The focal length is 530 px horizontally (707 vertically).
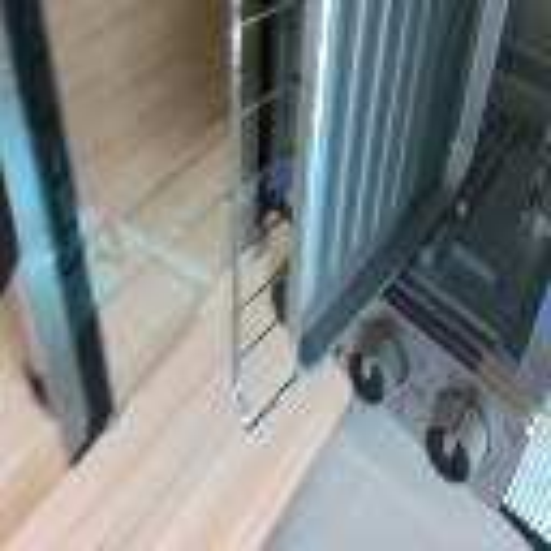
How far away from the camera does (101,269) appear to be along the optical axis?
0.292 metres

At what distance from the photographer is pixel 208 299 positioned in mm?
395

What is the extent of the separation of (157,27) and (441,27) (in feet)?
0.506

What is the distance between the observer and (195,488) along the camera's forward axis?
1.592ft

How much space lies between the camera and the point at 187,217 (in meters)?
0.335

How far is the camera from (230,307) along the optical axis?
0.423 m

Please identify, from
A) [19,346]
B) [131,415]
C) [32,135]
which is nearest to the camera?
[32,135]

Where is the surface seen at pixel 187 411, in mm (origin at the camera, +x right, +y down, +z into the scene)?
(-71, 82, 424)

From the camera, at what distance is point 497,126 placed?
16.94 inches

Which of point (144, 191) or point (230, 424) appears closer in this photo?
point (144, 191)

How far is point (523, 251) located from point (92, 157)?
27.2 centimetres

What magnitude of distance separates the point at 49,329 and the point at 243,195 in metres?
0.178

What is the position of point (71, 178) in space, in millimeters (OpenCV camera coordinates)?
(-79, -28, 206)

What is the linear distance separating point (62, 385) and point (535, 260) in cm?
29.1

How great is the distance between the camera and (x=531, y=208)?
0.367 m

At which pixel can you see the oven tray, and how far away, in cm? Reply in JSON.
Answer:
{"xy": [389, 152], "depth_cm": 29.6}

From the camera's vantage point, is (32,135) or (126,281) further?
(126,281)

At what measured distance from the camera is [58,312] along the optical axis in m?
0.224
